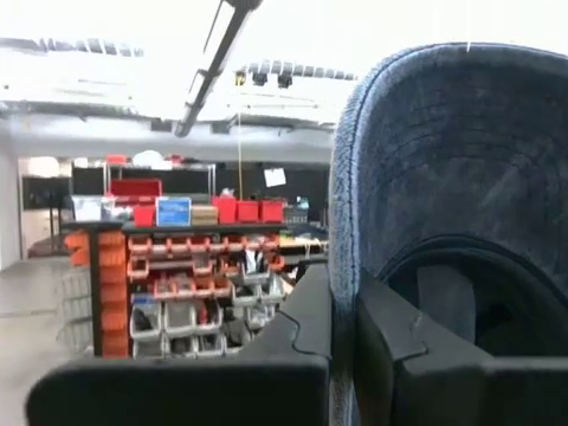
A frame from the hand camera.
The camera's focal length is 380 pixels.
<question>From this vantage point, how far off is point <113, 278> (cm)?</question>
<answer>It's roughly 239.3 centimeters from the lens.</answer>
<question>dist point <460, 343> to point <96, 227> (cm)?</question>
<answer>About 258.0 centimeters, straight-line.</answer>
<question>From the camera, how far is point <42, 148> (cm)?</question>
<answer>I'd estimate 493.3 centimeters.</answer>
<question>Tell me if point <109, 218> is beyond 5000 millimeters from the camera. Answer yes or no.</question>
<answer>No.</answer>
